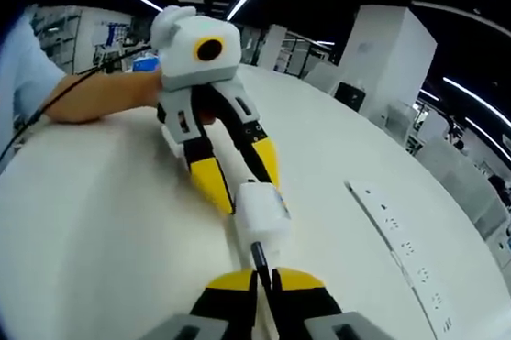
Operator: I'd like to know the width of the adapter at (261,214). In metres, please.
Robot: Approx. 0.041 m
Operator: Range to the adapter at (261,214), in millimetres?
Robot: Approx. 137 mm
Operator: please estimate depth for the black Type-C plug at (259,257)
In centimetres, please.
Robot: Approx. 12.8 cm
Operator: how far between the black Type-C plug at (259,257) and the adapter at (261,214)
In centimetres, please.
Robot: Approx. 3.0 cm
